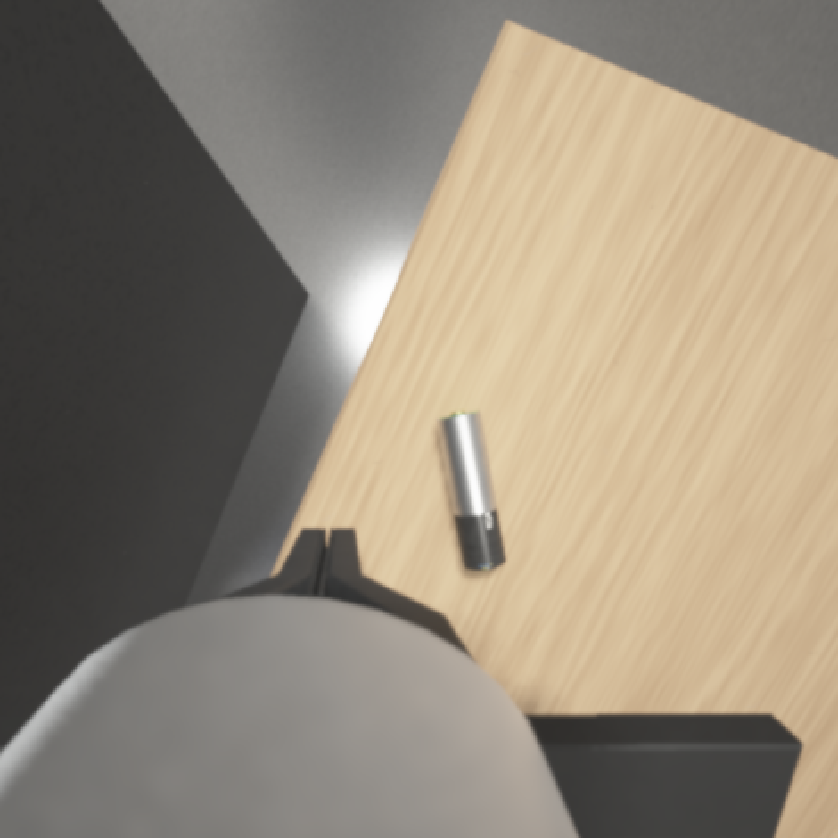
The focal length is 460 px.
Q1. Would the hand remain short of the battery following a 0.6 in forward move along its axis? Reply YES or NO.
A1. YES

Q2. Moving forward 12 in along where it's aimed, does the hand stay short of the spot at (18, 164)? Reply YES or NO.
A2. NO

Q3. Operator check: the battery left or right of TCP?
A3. For the battery, it's right.

